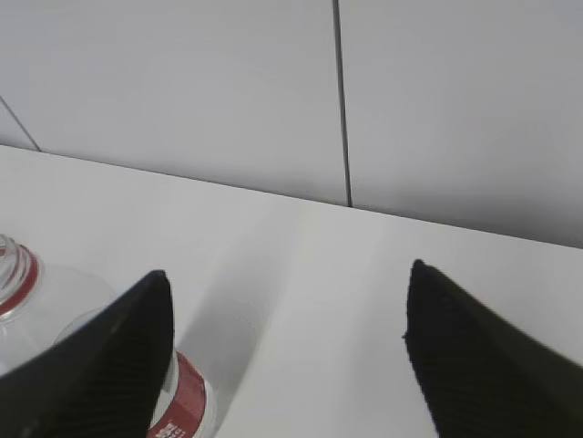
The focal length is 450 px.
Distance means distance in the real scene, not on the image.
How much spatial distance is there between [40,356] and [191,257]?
0.35 m

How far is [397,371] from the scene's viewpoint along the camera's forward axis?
32.8cm

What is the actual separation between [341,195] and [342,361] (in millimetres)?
172

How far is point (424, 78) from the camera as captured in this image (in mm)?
321

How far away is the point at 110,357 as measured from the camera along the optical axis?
0.274 feet

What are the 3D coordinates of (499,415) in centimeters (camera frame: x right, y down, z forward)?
(3.3, 3.4, 7.3)

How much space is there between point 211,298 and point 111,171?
22.0cm

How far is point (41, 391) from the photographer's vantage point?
6.8cm

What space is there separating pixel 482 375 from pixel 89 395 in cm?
6.7

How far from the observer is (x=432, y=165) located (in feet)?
1.26

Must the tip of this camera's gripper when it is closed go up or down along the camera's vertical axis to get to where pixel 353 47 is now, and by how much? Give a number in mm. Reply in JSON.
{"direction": "up", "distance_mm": 135}

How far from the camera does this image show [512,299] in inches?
13.72

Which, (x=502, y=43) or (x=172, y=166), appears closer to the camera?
(x=502, y=43)

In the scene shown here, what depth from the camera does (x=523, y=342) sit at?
0.08 meters

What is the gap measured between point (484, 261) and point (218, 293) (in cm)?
22.7

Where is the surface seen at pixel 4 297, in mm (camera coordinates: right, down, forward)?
(-108, 35, 168)

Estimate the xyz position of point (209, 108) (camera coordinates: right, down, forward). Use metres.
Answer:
(-0.078, -0.087, 0.412)

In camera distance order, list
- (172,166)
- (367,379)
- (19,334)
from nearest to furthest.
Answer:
(19,334), (367,379), (172,166)

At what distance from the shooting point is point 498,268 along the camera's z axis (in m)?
0.37

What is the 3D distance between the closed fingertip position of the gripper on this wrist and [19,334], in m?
0.12

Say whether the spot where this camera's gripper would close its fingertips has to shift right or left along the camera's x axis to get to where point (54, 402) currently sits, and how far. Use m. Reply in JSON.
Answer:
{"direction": "left", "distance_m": 0.034}

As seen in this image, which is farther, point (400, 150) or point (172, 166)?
point (172, 166)

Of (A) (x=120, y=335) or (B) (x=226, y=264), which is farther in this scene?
(B) (x=226, y=264)

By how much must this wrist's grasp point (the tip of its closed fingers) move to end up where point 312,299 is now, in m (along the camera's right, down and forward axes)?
(0.017, 0.056, 0.254)

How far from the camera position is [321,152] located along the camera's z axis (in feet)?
1.36

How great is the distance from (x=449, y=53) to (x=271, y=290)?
0.23 meters

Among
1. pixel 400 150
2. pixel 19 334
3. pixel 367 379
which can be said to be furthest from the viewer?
pixel 400 150
